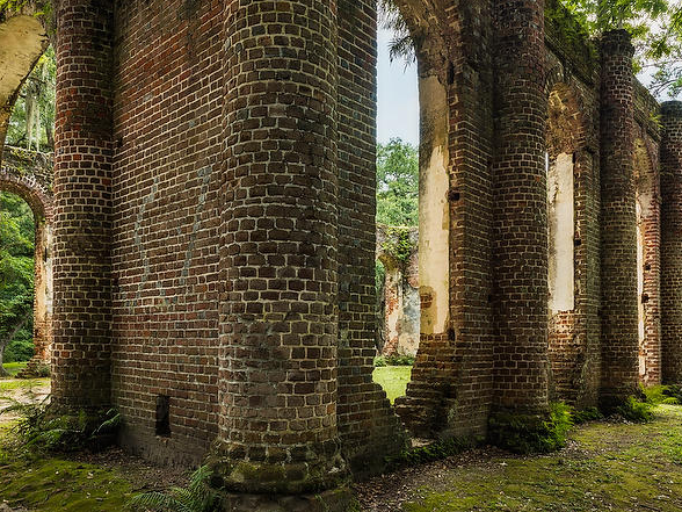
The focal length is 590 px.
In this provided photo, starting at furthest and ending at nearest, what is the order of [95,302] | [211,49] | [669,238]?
[669,238]
[95,302]
[211,49]

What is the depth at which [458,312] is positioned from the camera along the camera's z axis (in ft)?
26.3

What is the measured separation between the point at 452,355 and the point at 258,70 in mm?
4821

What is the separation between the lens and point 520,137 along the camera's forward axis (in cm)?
855

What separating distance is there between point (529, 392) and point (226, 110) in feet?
19.0

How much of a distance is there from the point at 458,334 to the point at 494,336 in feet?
2.55

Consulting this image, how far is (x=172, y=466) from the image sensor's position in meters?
6.42

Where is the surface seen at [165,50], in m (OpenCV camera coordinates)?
(-2.06, -2.41, 6.80)

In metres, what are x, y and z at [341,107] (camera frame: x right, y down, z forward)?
(0.01, -1.54, 6.08)

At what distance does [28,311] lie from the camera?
82.9ft

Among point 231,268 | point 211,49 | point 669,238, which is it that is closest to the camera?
point 231,268

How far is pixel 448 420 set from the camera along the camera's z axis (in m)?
7.76

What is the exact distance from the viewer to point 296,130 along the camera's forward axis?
4.85m

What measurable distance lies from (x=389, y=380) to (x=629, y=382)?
680cm

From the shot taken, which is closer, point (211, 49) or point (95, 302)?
point (211, 49)

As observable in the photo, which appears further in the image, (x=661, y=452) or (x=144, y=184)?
(x=661, y=452)

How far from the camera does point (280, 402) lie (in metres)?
4.73

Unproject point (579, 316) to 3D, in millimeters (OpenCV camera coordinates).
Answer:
(4605, 1153, 11664)

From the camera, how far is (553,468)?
7299mm

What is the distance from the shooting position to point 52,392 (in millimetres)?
7443

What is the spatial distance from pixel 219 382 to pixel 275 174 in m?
1.82

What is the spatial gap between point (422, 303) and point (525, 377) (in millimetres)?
1722

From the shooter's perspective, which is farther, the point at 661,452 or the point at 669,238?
the point at 669,238
